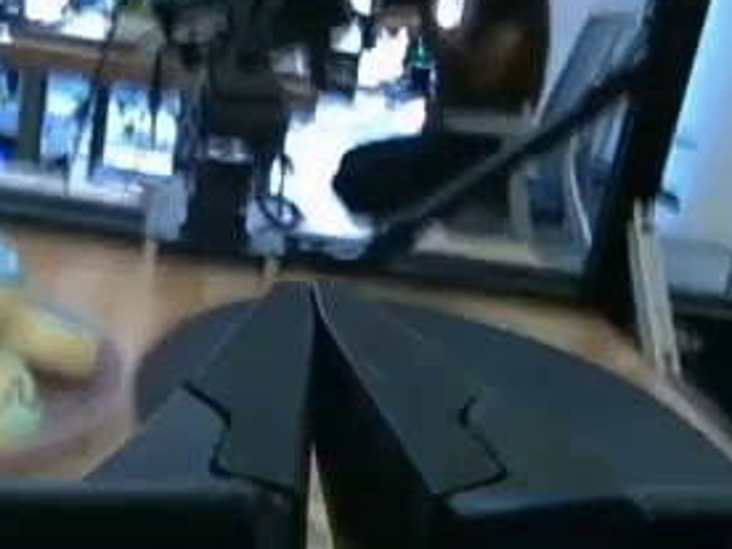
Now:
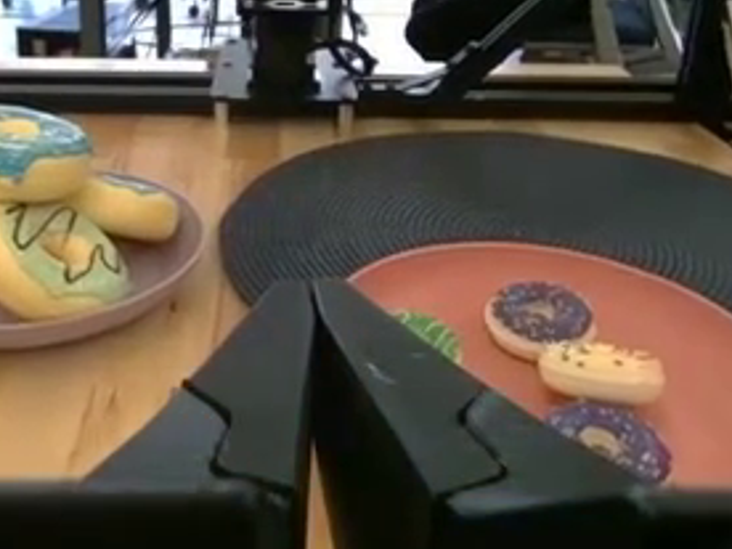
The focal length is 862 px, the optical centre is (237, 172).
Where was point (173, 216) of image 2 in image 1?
[95, 357]
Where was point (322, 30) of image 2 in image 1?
[256, 177]
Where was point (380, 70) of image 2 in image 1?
[308, 227]
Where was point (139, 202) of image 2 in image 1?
[64, 340]
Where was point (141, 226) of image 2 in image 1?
[63, 364]
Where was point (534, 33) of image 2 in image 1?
[456, 213]
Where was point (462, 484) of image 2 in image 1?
on the gripper
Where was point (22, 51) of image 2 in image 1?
out of view
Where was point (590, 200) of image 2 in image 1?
[494, 384]
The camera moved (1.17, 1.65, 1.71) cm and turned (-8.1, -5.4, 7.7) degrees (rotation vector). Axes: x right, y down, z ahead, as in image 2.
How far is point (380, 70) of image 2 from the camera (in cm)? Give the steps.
Same point in image 1: (308, 227)
Lens distortion: small
Without the rotation = (308, 227) rotated by (8.1, 5.4, -7.7) degrees = (389, 89)
Shift in y = 89 - 70 = 19 px
Pixels from centre = 89 - 172 = -83 px
Depth = (focal length * move down - pixels from centre * move ahead) / shift = (862 * 1.65 - (-83) * 1.71) / 19 = (1422.3 - (-141.93)) / 19 = 1564.23 / 19 = 82.3 cm
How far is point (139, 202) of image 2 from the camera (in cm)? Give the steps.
Same point in image 1: (64, 340)
Lens distortion: small
Without the rotation = (64, 340) rotated by (8.1, 5.4, -7.7) degrees = (165, 230)
Shift in y = 230 - 202 = 28 px
Pixels from centre = 230 - 172 = 58 px
Depth = (focal length * move down - pixels from centre * move ahead) / shift = (862 * 1.65 - 58 * 1.71) / 28 = (1422.3 - 99.18) / 28 = 1323.12 / 28 = 47.3 cm
